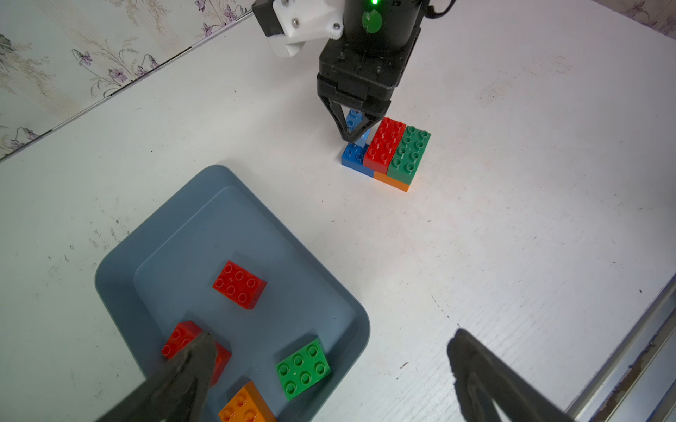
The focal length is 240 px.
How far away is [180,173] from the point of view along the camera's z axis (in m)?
0.35

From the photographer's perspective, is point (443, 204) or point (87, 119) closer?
point (443, 204)

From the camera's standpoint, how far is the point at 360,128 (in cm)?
25.1

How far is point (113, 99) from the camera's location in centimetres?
41.9

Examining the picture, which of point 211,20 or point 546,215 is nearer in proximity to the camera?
point 546,215

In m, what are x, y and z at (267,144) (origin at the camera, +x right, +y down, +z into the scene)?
(-0.100, -0.089, 0.357)

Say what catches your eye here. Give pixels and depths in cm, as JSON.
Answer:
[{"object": "blue-grey plastic tray", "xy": [120, 278], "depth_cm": 28.7}, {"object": "orange base brick", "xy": [392, 180], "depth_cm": 30.5}, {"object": "green oblong brick", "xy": [407, 152], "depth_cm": 28.7}, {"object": "red oblong brick", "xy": [385, 145], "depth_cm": 29.1}]

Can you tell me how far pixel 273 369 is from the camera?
25.3cm

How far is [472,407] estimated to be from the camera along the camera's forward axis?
0.269ft

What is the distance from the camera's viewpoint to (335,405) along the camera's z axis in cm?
23.9

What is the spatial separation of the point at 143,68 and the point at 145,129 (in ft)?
0.52

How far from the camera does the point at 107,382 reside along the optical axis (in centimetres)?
26.3

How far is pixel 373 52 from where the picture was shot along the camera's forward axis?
0.614ft

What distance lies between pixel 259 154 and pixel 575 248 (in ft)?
1.35

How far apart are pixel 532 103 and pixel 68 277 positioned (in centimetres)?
67.7

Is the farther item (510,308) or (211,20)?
(211,20)

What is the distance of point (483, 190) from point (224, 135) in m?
0.38

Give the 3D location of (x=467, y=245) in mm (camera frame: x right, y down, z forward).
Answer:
(158, 42, 282)
